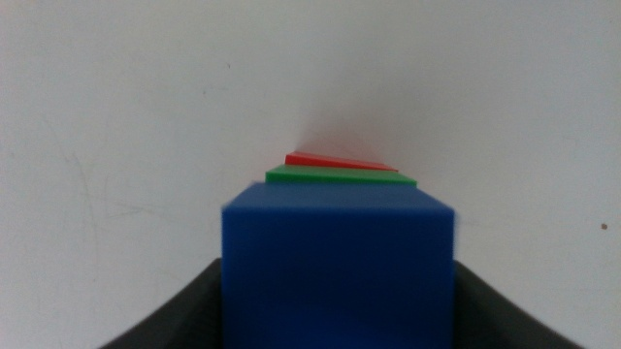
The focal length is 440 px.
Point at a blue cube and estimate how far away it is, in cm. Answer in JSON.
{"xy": [339, 262], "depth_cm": 9.8}
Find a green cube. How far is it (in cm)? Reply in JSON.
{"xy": [340, 176], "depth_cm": 16.8}
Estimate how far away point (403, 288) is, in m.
0.099
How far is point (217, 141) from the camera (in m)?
0.237
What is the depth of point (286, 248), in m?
0.098
